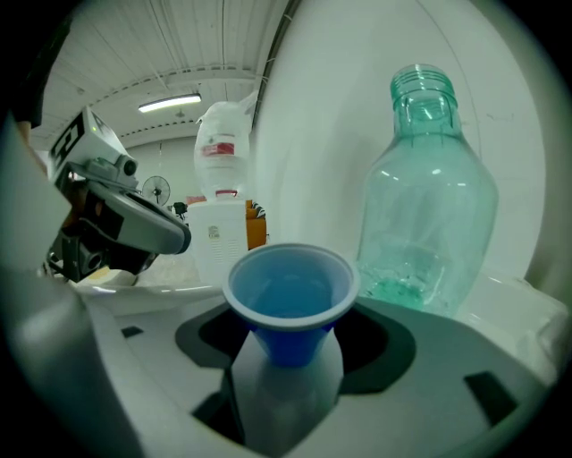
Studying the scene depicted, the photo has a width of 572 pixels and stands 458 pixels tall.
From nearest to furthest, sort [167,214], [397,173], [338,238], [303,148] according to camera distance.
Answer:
[167,214], [397,173], [338,238], [303,148]

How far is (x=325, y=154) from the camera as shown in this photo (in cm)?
42.2

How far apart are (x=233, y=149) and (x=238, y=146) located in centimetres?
3.2

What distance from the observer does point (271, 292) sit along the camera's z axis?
100 mm

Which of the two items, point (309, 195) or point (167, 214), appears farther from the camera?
point (309, 195)

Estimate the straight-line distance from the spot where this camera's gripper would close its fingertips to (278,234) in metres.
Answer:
1.024

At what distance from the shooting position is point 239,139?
1.908ft

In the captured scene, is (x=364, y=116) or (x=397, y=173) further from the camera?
(x=364, y=116)

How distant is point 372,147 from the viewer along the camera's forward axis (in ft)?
0.816

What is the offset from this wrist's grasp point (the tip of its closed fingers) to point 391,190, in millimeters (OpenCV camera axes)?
(206, -125, 117)

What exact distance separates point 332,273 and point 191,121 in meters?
4.692

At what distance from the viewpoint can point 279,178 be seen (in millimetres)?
1015

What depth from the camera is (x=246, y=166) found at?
0.659m

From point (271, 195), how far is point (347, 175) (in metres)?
1.063

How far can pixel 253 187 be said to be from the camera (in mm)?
3061

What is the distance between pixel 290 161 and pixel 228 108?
0.434 metres

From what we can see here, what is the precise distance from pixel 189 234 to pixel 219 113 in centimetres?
70.9

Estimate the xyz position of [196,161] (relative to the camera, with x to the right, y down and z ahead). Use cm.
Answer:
(-46.5, -32.8, 56.1)

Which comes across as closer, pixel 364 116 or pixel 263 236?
pixel 364 116

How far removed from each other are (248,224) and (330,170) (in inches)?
57.36

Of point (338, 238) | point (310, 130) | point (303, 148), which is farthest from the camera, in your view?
point (303, 148)

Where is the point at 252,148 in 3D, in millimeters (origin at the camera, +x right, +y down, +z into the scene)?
(-883, -1907, 2939)

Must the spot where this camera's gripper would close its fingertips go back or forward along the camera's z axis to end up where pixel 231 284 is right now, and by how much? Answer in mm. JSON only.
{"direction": "back", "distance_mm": 42}

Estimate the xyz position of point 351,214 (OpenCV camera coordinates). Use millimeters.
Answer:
(165, -34, 339)

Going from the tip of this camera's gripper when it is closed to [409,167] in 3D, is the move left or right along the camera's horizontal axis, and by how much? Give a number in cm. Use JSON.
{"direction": "right", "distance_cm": 21.9}

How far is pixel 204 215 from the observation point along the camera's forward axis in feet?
1.838

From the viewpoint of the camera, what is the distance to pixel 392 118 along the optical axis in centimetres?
18.4
